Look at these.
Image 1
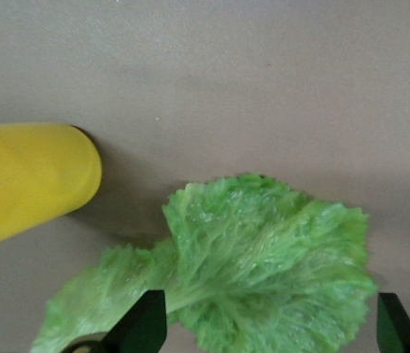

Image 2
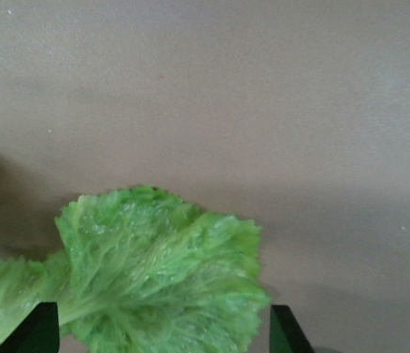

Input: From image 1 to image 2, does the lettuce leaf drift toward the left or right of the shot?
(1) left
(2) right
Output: (1)
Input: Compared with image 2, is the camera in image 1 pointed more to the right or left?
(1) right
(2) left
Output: (2)
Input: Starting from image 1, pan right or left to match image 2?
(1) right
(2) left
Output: (1)
